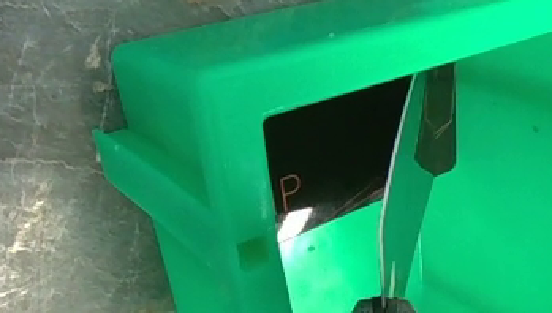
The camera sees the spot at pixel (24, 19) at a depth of 17.6 centimeters.
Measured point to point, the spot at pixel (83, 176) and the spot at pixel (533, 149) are 12.7 centimeters apart.
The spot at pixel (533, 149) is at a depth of 19.8 centimeters.
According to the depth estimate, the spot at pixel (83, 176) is 19.2 centimeters from the camera.
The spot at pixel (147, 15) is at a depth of 19.0 centimeters.
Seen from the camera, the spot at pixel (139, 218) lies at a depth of 20.4 centimeters.
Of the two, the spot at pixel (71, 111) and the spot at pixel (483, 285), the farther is the spot at pixel (483, 285).
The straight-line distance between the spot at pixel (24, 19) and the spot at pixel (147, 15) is 2.9 centimeters.
